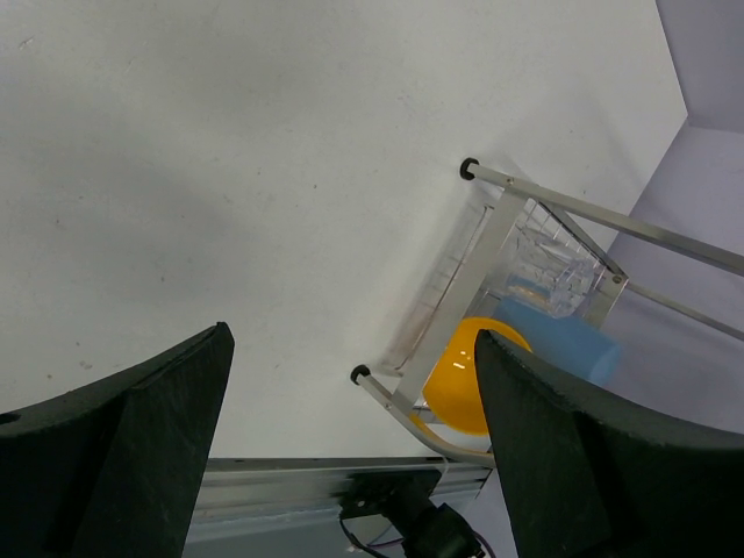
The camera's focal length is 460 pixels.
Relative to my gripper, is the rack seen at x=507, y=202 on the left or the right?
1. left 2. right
2
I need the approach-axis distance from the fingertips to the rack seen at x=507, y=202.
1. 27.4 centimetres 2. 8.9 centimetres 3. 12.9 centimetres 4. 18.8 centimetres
1
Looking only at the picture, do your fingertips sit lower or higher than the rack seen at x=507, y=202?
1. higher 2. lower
2
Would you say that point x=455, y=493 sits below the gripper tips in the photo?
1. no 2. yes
2
